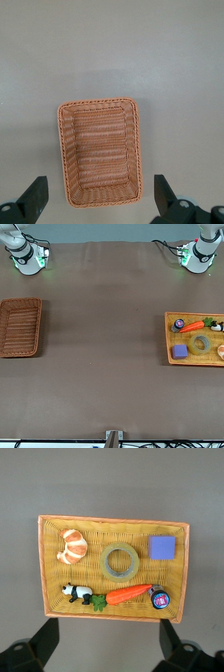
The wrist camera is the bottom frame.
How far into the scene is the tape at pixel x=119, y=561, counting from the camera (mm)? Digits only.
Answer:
550
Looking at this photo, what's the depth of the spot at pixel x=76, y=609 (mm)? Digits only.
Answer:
539
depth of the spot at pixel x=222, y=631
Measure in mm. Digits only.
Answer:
580
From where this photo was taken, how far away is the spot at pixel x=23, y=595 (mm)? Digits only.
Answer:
590
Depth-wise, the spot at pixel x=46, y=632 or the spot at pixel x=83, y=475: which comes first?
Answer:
spot at pixel x=46, y=632
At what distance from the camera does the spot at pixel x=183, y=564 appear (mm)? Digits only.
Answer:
481
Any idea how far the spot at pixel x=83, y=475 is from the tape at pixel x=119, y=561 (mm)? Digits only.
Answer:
267
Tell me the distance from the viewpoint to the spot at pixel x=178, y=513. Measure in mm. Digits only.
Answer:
520
